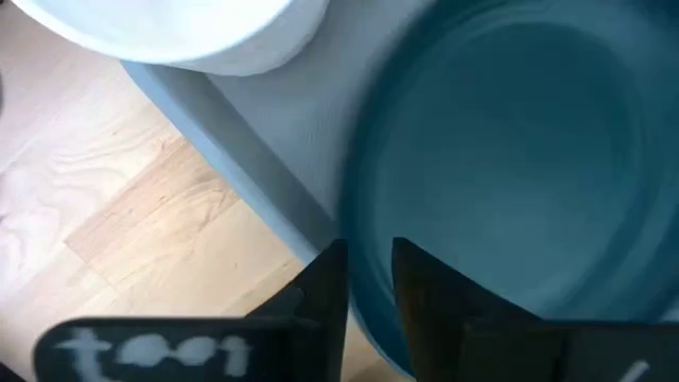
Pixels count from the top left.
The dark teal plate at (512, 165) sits 10.0cm from the gripper's fingertips.
